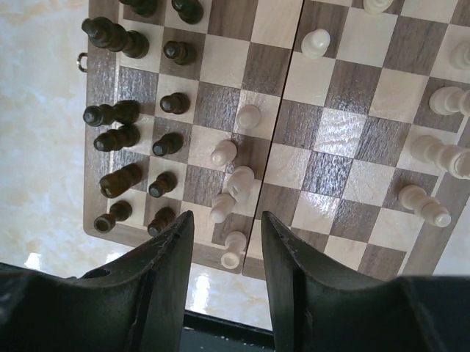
Please report the offset of the pale tan pawn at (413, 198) from the fingertips as a signed x, y, z triple in inches along the camera axes x forward, y right, z down.
(1.7, 4.9, -0.3)

